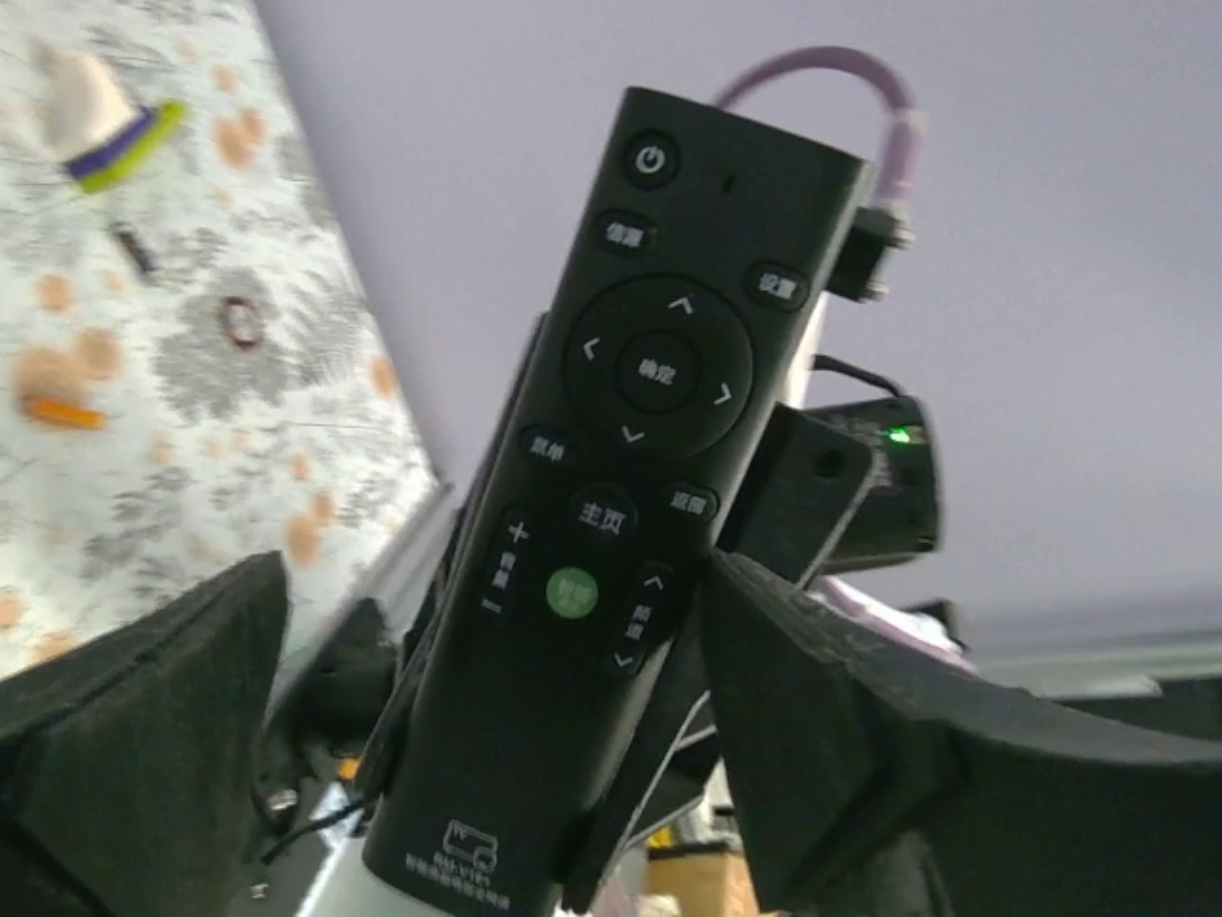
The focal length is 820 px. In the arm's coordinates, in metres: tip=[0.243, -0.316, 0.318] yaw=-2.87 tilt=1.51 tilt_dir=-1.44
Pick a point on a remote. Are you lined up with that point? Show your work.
Remote: pixel (629, 497)
Going straight down, the gripper lands at: (494, 570)
Offset right in the picture: about -0.008 m, after correcting for the viewing angle (in raw pixels, the point is right of the landing spot)
Offset up in the picture: about 0.004 m
Picture right, in the arm's axes = (cos(yaw), sin(yaw)) = (cos(-2.87), sin(-2.87)) = (-0.963, -0.268)
Picture up, in the arm's axes = (-sin(yaw), cos(yaw)) = (0.268, -0.963)
Move = offset right * picture right + offset up * picture up = -0.008 * (-0.963, -0.268) + 0.004 * (0.268, -0.963) = (0.009, -0.002) m
Target = tip + move = (0.243, -0.316) + (0.009, -0.002) = (0.252, -0.318) m
Length of the move = sqrt(0.009^2 + (-0.002)^2) = 0.009 m
Lined up (within 0.02 m)? 0.009 < 0.02, so yes
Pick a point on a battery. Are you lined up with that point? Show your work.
Battery: pixel (56, 407)
Going straight down, the gripper lands at: (494, 570)
Offset right in the picture: about 0.092 m, after correcting for the viewing angle (in raw pixels, the point is left of the landing spot)
Offset up in the picture: about 0.185 m
Picture right, in the arm's axes = (cos(yaw), sin(yaw)) = (cos(-2.87), sin(-2.87)) = (-0.963, -0.268)
Picture up, in the arm's axes = (-sin(yaw), cos(yaw)) = (0.268, -0.963)
Move = offset right * picture right + offset up * picture up = 0.092 * (-0.963, -0.268) + 0.185 * (0.268, -0.963) = (-0.039, -0.203) m
Target = tip + move = (0.243, -0.316) + (-0.039, -0.203) = (0.204, -0.519) m
Length of the move = sqrt((-0.039)^2 + (-0.203)^2) = 0.207 m
Lined up (within 0.02 m)? 0.207 >= 0.02, so no
